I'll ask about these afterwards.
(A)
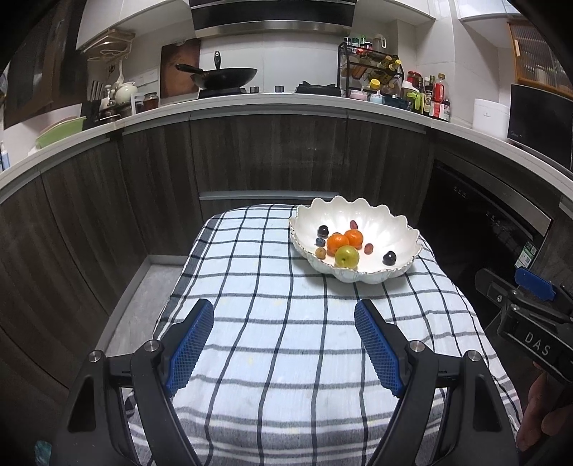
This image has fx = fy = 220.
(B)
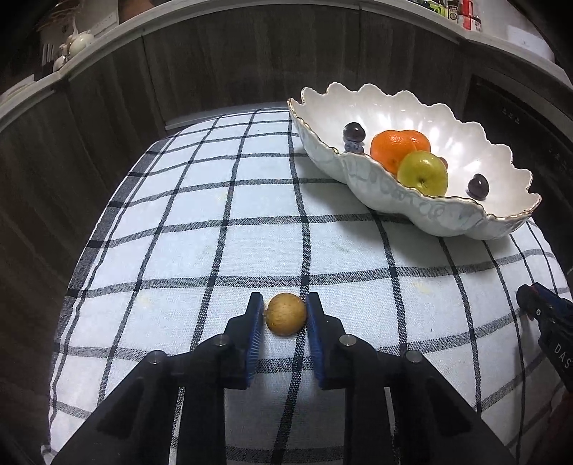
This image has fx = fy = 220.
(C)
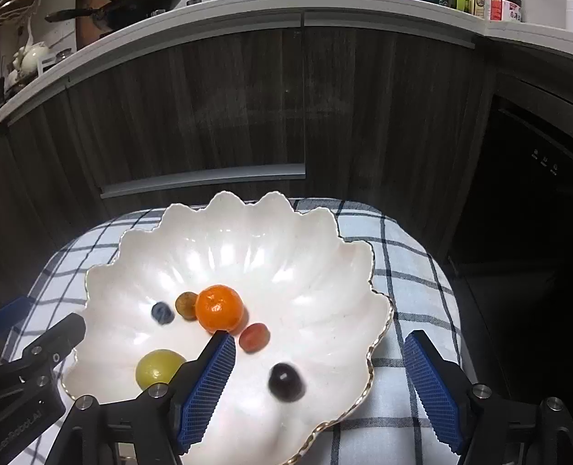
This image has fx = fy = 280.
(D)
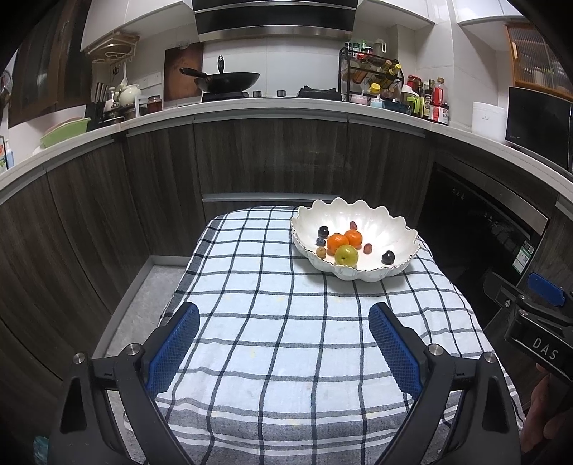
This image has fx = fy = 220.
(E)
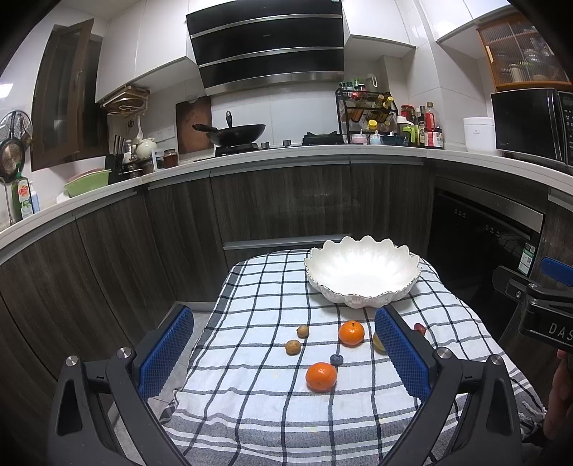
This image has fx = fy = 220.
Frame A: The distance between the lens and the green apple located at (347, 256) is 39.3 centimeters.
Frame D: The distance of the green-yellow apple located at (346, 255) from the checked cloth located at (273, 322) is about 18.6 centimeters.
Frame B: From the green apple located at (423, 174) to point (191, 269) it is 18.9 centimeters.
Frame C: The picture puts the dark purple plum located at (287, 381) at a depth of 18.6 centimeters.
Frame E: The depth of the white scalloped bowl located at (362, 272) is 56.4 centimeters.
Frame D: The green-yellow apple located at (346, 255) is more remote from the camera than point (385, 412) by 21.3 centimeters.
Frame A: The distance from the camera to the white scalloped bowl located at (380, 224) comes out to 51.0 centimeters.
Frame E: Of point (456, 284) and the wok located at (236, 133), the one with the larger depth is the wok located at (236, 133).
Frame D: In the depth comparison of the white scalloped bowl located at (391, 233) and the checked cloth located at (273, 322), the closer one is the checked cloth.
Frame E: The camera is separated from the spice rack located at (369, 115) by 108.4 centimeters.
